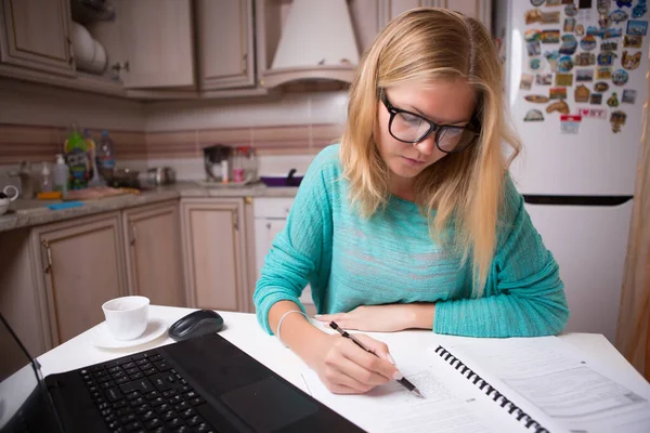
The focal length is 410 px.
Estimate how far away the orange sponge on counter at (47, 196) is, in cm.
199.0
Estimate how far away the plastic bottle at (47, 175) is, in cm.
215.4
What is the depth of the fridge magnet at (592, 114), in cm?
192.3
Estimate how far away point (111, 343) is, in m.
0.71
